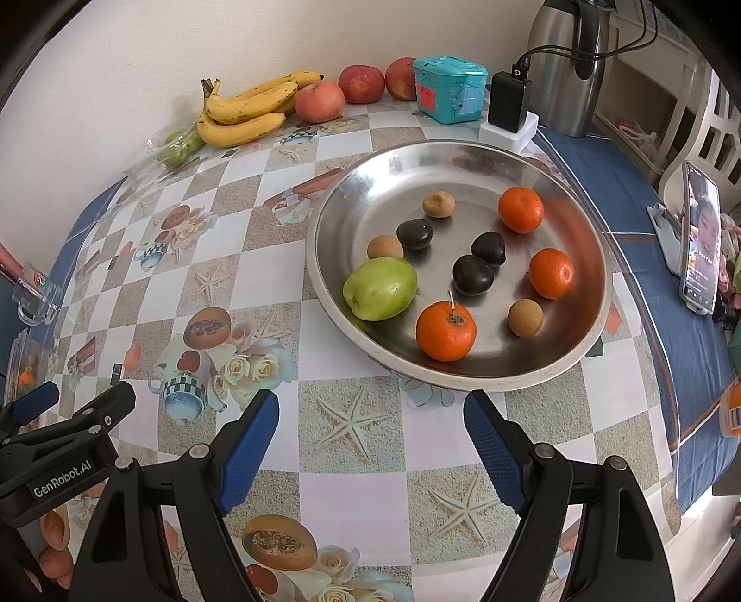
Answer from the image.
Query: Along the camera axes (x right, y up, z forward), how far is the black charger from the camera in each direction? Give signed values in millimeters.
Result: (147, 230, 207)
